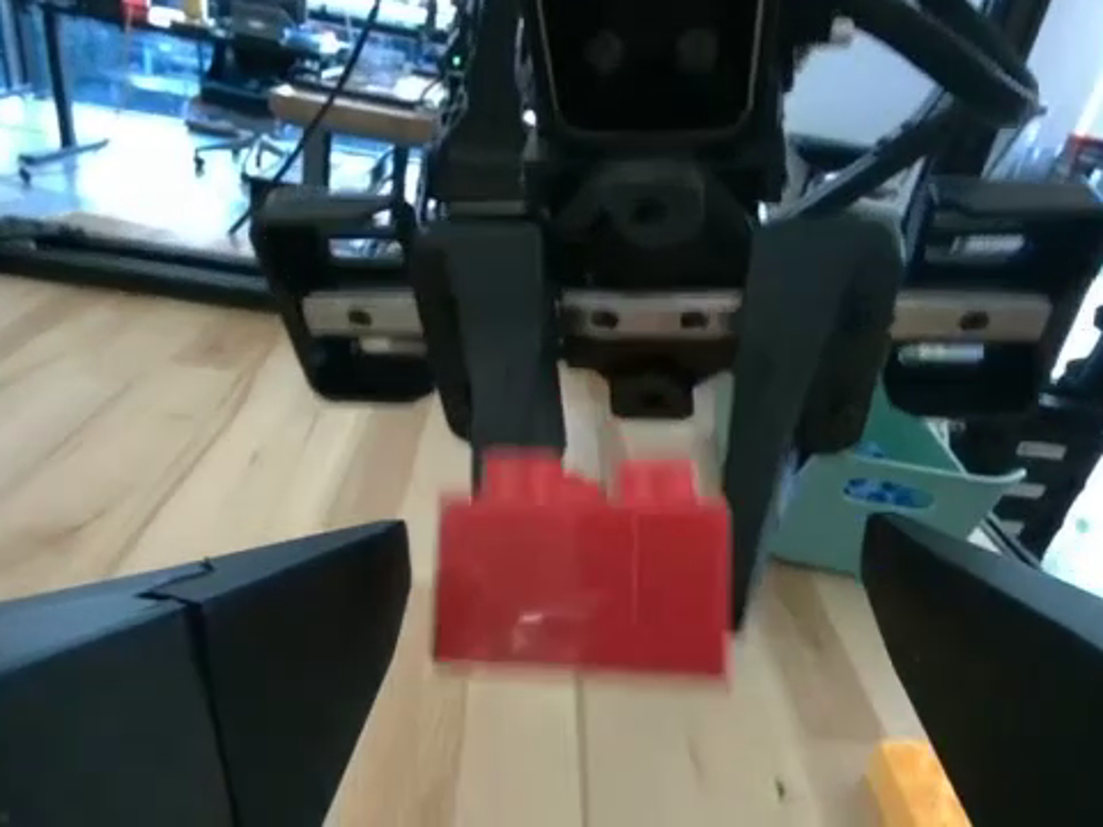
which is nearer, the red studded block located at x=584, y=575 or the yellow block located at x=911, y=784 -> Pretty sure it's the red studded block.
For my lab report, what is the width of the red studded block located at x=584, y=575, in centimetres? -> The red studded block located at x=584, y=575: about 2.1 centimetres.
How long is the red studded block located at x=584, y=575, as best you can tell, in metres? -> Estimated 0.032 metres.
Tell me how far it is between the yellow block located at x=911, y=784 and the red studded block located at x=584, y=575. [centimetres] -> About 25.1 centimetres, straight-line.
